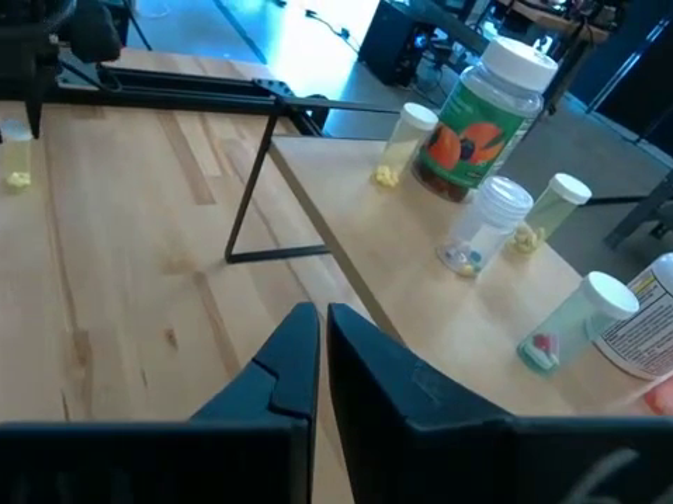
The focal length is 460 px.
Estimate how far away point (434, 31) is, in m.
3.442
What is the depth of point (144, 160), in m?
0.529
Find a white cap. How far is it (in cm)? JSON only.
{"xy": [513, 61], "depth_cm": 30.7}
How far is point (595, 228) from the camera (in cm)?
269.1
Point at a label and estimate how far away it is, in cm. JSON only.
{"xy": [474, 138], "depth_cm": 33.5}
